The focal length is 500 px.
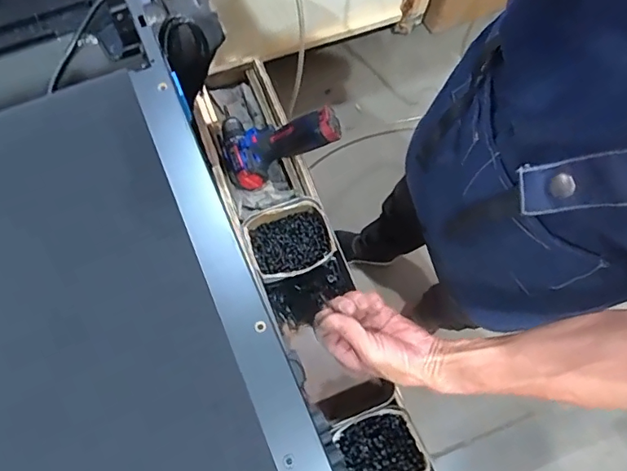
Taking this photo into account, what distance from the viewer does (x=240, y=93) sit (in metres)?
0.907

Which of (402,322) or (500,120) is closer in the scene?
(500,120)

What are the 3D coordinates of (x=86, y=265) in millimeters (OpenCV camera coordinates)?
(-243, 32, 526)

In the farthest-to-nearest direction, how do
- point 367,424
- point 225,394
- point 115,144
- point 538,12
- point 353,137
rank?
1. point 353,137
2. point 367,424
3. point 225,394
4. point 115,144
5. point 538,12

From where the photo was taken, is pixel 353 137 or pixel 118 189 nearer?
pixel 118 189

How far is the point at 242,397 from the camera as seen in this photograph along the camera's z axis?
1.812 ft

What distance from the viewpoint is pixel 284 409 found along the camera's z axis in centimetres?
63.4

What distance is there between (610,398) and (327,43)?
1318 millimetres

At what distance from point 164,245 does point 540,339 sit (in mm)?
393

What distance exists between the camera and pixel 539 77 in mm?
365

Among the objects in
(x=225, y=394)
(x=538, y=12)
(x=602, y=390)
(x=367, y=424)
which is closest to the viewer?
(x=538, y=12)

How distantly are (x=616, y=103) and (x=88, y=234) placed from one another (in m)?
0.475

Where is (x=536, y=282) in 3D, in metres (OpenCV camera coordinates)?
(0.238, 0.050, 0.545)

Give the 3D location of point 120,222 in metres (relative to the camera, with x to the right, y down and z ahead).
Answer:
(-0.208, -0.014, 0.527)

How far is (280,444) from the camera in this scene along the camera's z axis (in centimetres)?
61.5

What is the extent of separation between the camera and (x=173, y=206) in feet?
1.769

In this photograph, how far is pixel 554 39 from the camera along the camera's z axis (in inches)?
13.36

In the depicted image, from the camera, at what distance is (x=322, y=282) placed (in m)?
0.747

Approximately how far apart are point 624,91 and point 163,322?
47.5 cm

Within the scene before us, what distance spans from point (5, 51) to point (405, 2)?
3.862ft

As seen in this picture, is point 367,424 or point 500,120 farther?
point 367,424

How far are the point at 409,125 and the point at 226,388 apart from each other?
1.120 metres

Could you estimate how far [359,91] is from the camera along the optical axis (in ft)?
5.207
